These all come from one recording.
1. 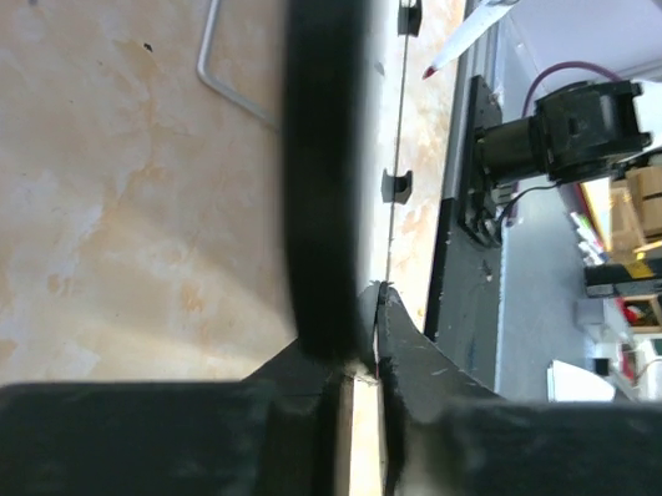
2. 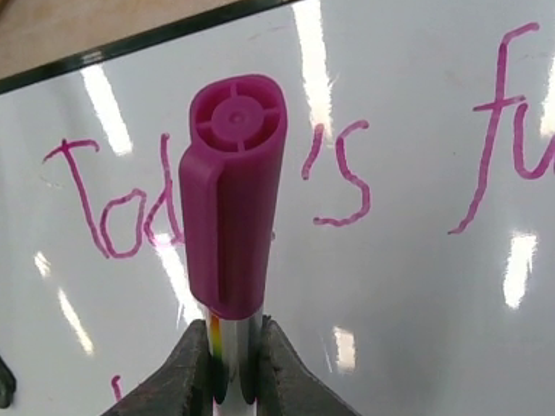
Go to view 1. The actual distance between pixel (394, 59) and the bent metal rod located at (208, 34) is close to 20.1cm.
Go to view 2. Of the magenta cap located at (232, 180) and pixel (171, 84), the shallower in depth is the magenta cap located at (232, 180).
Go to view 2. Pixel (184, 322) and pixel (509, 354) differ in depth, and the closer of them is pixel (509, 354).
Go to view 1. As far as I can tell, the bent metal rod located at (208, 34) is 25.8cm from the camera.
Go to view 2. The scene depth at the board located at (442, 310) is 18.3cm.
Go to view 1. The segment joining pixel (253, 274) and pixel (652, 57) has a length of 77.4cm.
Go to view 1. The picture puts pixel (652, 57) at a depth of 71.9cm.
